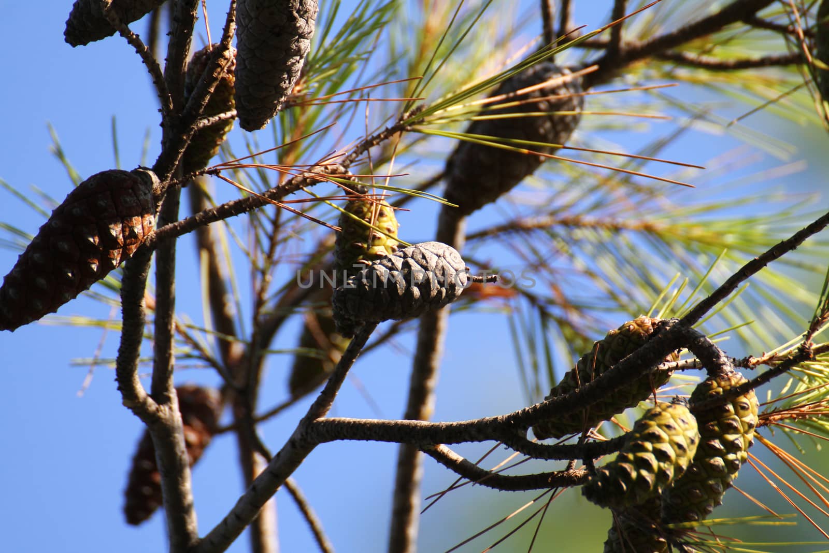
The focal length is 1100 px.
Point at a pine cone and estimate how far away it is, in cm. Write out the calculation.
Location: (714, 450)
Endpoints: (684, 522), (742, 376)
Apparent size = sqrt((742 - 684)^2 + (522 - 376)^2) = 157 px
True size: about 6.8 cm
Distance from the camera = focal length * true size / apparent size = 1100 * 6.8 / 157 = 47.6 cm
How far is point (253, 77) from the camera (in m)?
0.51
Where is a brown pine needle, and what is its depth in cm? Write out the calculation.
Location: (541, 153)
Endpoints: (411, 128), (692, 186)
Apparent size = sqrt((692 - 411)^2 + (186 - 128)^2) = 287 px
True size: about 14.5 cm
Distance from the camera = focal length * true size / apparent size = 1100 * 14.5 / 287 = 55.6 cm
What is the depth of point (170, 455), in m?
0.66
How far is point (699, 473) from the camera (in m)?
0.47
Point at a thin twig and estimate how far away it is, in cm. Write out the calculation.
Location: (502, 478)
Endpoints: (423, 450), (582, 483)
Apparent size = sqrt((582 - 423)^2 + (483 - 450)^2) = 162 px
True size: about 7.4 cm
Distance from the camera = focal length * true size / apparent size = 1100 * 7.4 / 162 = 50.2 cm
